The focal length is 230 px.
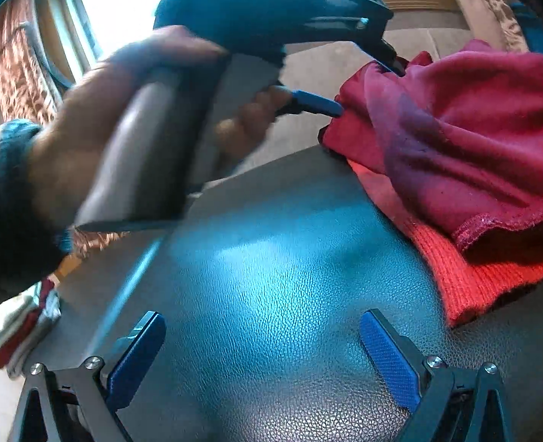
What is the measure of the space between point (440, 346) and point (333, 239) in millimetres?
143

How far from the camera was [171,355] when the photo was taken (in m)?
0.168

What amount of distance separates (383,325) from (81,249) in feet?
3.341

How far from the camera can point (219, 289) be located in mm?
227

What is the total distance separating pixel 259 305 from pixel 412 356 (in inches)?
5.38

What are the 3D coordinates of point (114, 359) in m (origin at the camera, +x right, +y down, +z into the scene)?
(-0.060, 0.051, 0.063)

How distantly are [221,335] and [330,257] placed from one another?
11.4cm

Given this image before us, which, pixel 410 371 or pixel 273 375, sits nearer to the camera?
pixel 410 371

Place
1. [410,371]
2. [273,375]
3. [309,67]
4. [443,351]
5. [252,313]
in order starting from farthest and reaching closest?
[309,67]
[252,313]
[273,375]
[443,351]
[410,371]

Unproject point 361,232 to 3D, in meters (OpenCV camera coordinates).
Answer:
(0.084, 0.010, 0.210)

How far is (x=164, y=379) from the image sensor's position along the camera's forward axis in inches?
5.72

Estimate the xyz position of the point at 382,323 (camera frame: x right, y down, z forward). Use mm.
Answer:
(53, 47, 95)

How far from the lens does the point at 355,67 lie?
484mm

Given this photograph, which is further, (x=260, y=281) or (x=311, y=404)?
(x=260, y=281)

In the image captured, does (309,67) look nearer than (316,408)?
No

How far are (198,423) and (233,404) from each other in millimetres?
29

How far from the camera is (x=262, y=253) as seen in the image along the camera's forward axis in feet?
0.818

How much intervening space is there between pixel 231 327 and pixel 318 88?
579mm

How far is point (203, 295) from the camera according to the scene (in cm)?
22.8

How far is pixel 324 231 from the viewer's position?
236 mm

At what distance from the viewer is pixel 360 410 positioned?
0.081 meters

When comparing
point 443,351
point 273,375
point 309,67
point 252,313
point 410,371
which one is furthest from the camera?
point 309,67

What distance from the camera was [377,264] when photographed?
168mm
